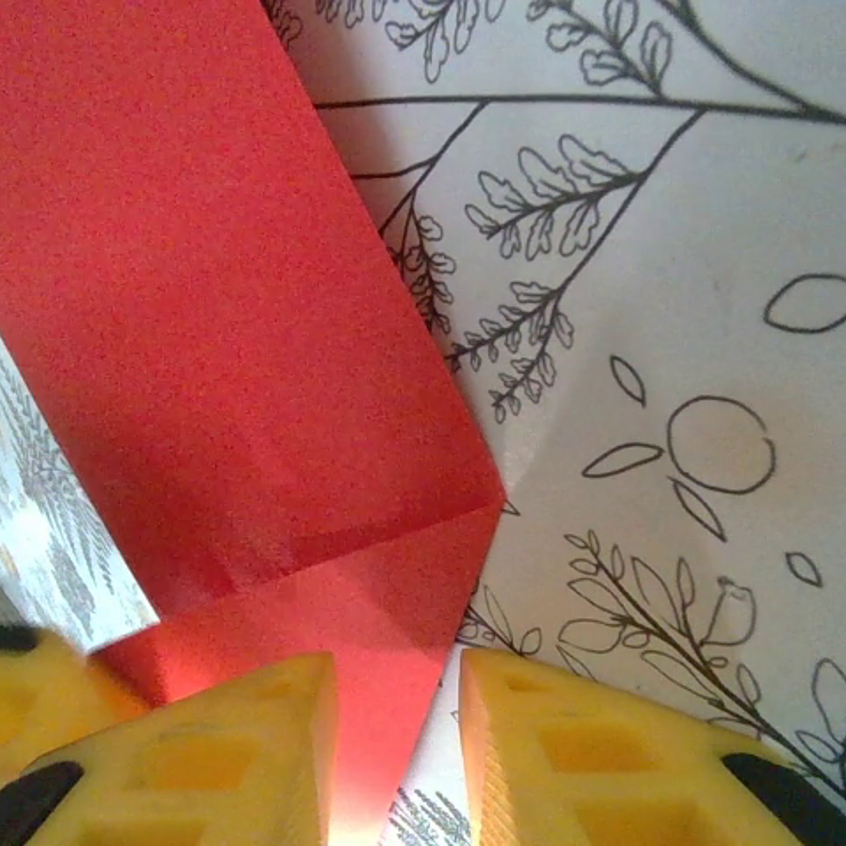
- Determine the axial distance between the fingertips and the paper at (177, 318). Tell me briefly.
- Estimated 3.0 centimetres.
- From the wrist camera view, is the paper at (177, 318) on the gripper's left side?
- yes
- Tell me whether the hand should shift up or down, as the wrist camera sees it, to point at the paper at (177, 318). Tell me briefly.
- Up, in the image.
